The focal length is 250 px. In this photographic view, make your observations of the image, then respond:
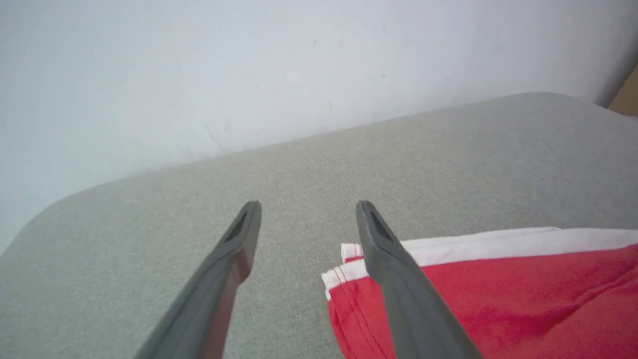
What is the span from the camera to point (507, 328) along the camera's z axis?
6.57 inches

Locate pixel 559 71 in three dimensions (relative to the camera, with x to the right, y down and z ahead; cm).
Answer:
(72.3, -30.3, 69.1)

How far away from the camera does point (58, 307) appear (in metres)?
0.218

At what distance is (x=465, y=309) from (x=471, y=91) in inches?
25.68

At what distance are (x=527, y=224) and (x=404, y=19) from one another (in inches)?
17.09

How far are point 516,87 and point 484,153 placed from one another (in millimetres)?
528

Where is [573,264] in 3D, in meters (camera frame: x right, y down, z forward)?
(0.214, 0.076, 0.192)

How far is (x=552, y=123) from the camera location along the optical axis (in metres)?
0.415

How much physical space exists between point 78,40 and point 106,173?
0.872 ft

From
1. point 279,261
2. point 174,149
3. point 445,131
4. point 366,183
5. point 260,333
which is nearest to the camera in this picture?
point 260,333

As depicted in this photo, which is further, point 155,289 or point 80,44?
point 80,44

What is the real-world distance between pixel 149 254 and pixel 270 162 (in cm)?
19.5

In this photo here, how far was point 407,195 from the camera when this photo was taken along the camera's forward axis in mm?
291

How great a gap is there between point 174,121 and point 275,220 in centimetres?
34.6

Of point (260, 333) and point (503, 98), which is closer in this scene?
point (260, 333)

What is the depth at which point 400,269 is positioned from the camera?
2.67 inches

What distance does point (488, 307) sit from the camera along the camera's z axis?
178mm

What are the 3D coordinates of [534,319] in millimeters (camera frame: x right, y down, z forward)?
(158, 107, 169)

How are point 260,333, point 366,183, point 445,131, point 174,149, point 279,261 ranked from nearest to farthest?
1. point 260,333
2. point 279,261
3. point 366,183
4. point 445,131
5. point 174,149

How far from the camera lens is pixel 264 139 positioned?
1.851 ft

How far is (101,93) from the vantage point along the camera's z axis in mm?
410

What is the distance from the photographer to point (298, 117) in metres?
0.555

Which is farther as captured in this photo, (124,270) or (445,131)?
(445,131)
